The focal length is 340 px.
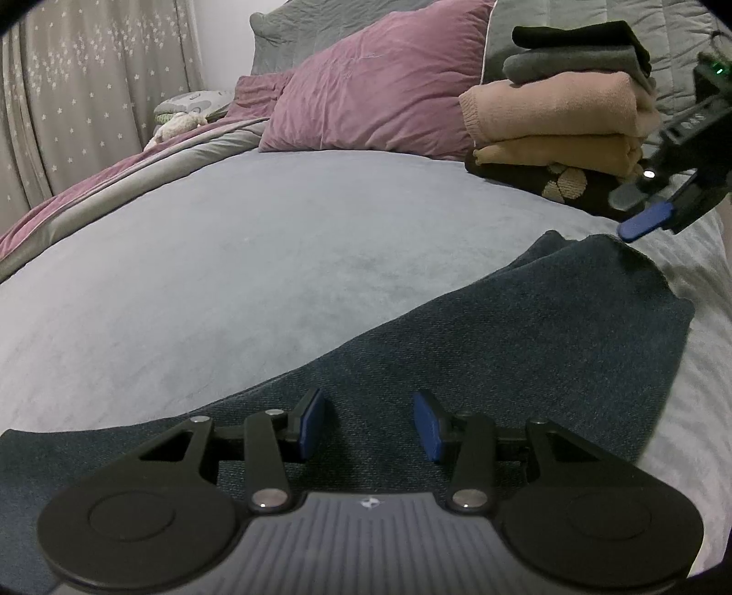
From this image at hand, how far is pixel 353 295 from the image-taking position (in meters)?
0.269

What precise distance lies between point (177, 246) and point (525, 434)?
452mm

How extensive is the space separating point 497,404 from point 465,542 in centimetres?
10.8

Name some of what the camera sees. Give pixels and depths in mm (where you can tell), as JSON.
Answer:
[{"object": "dark blue denim garment", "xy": [481, 347], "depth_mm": 183}, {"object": "pale grey-blue plush bedcover", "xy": [228, 256], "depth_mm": 352}, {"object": "star-patterned beige curtain", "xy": [92, 82]}, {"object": "mauve velvet pillow", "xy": [375, 87], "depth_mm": 563}]

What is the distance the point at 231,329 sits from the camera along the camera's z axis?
25.1cm

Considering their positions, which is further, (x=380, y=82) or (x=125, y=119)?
(x=125, y=119)

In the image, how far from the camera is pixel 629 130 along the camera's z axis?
0.250 meters

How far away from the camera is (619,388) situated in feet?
0.461

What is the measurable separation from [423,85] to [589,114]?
34.2cm

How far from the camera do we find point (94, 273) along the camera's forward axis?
0.389 meters

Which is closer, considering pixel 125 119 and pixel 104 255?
pixel 104 255

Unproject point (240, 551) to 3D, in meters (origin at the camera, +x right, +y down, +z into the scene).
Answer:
(-0.022, 0.040, 0.045)

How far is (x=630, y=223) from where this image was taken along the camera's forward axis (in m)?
0.212

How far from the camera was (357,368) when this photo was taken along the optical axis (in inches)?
7.12

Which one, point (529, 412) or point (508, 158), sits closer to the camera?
point (529, 412)

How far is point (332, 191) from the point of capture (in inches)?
18.78

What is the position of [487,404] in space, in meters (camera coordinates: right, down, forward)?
(0.056, 0.041, 0.149)

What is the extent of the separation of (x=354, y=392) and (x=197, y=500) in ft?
0.384
